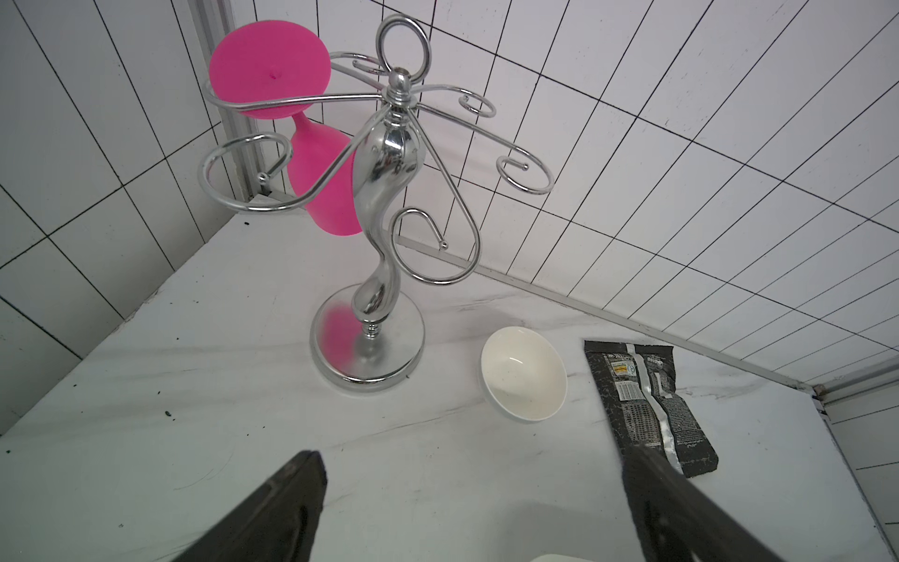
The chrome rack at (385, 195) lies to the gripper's left.
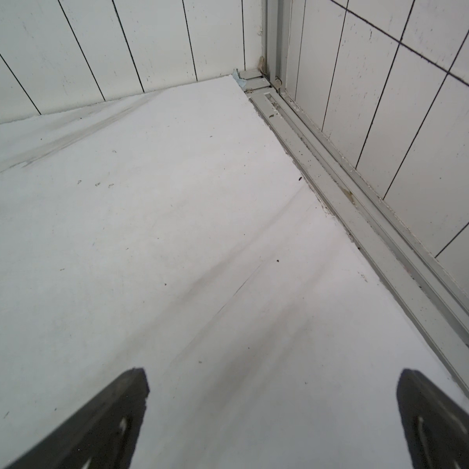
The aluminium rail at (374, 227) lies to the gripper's right.
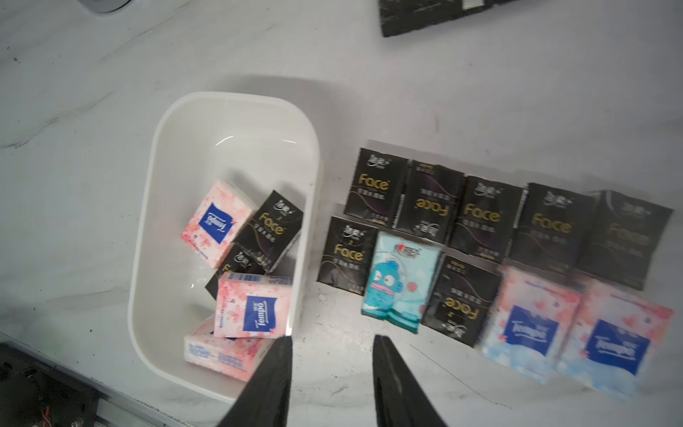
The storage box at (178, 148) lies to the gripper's left.
